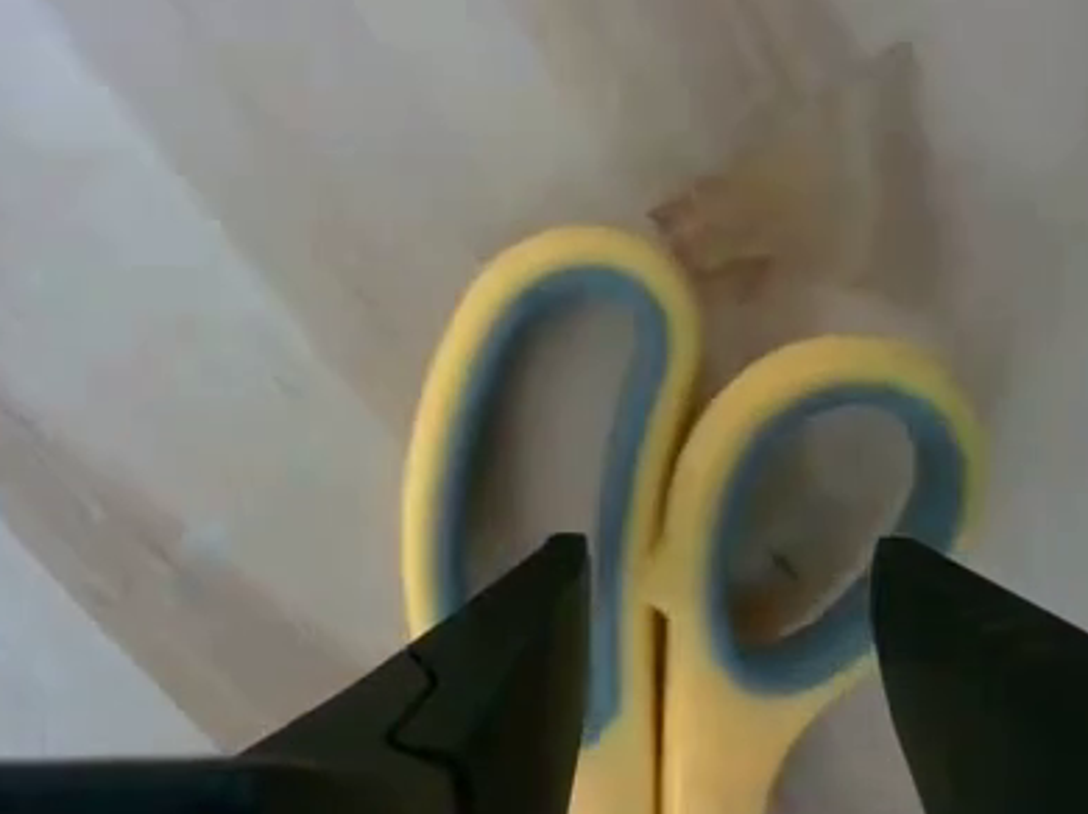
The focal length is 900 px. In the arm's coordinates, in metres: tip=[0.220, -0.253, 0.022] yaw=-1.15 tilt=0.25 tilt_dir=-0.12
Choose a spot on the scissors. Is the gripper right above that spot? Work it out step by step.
Scissors: at (673, 483)
Where the gripper would land: (703, 529)
Gap right in the picture ≈ -0.003 m
Gap up in the picture ≈ 0.007 m
Picture right, in the arm's axes = (cos(yaw), sin(yaw)) = (cos(-1.15), sin(-1.15)) = (0.408, -0.913)
Picture up, in the arm's axes = (-sin(yaw), cos(yaw)) = (0.913, 0.408)
Move = gap right × picture right + gap up × picture up = -0.003 × (0.408, -0.913) + 0.007 × (0.913, 0.408) = (0.005, 0.006) m
Target = tip + move = (0.220, -0.253) + (0.005, 0.006) = (0.225, -0.247) m
Distance to move = √(0.005² + 0.006²) = 0.008 m
Lined up (within 0.02 m)? 0.008 < 0.02, so yes
